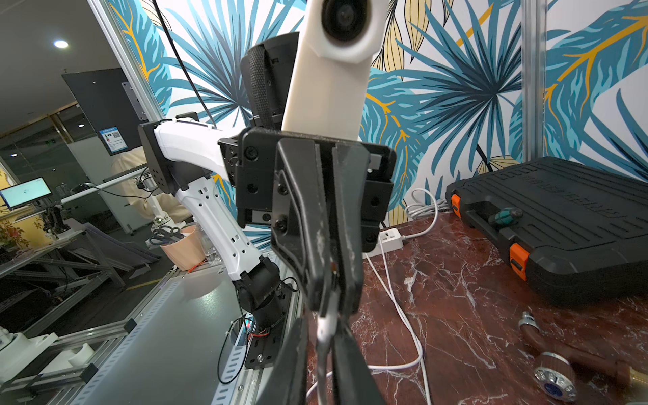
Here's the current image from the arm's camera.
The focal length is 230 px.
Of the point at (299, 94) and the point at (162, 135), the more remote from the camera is the point at (162, 135).
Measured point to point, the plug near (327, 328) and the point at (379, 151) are 10.8 cm apart.
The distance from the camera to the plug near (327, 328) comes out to 7.4 cm.
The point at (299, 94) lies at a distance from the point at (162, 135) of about 32.6 cm.
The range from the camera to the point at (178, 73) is 64.0 cm.
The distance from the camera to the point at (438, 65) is 60.0 cm.
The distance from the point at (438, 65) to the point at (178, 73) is 71.1 cm.
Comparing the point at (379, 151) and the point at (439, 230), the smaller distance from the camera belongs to the point at (379, 151).
